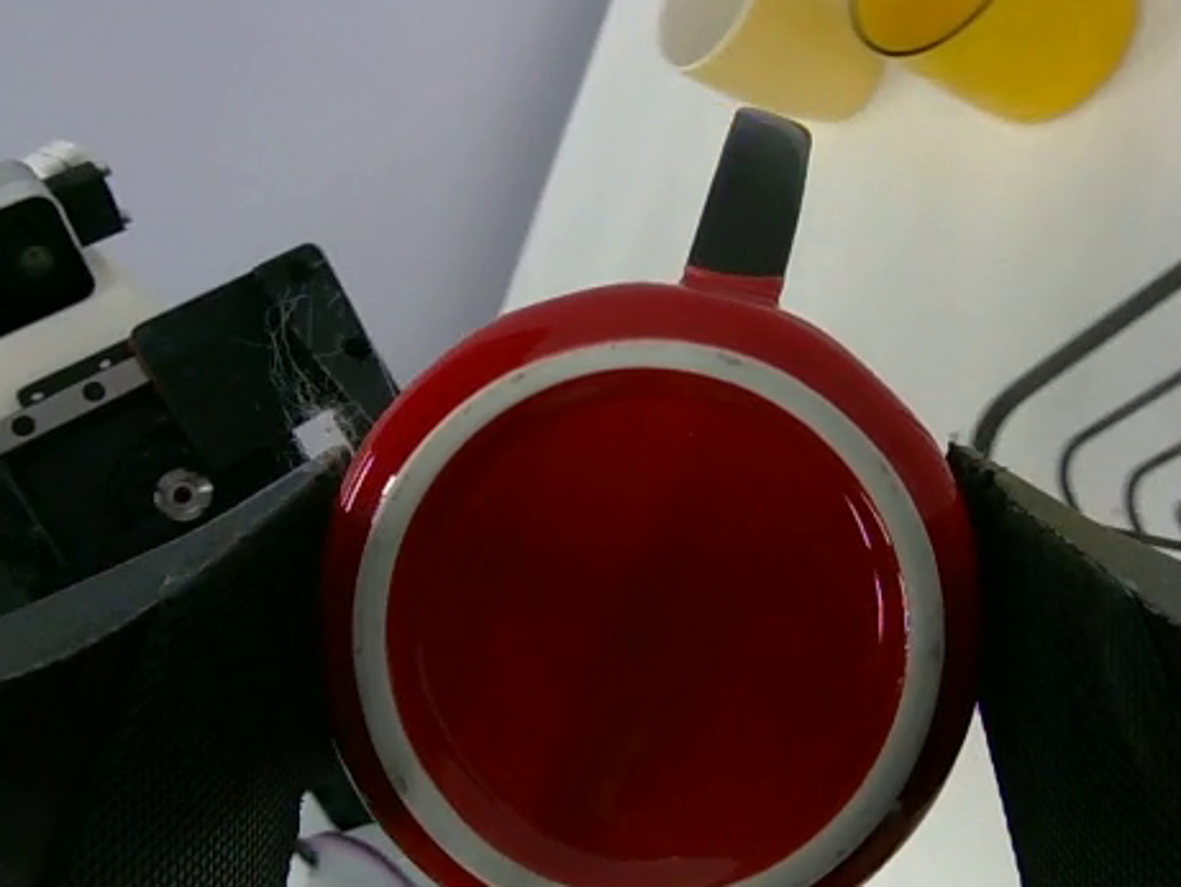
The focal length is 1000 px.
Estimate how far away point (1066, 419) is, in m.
0.392
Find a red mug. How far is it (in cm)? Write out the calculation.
Position in the image: (649, 578)
Opposite edges: (393, 836), (906, 407)
Apparent size = √((906 - 393)² + (836 - 407)²) = 669 px
Actual size ≈ 7.8 cm
Distance from the camera = focal length · actual size / apparent size = 1000 · 7.8 / 669 = 11.7 cm
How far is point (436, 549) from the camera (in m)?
0.117
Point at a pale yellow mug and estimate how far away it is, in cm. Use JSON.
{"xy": [751, 21], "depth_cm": 46.6}
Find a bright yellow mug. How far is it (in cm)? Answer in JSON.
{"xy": [1041, 8], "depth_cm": 37.9}
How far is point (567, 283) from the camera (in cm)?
73.9
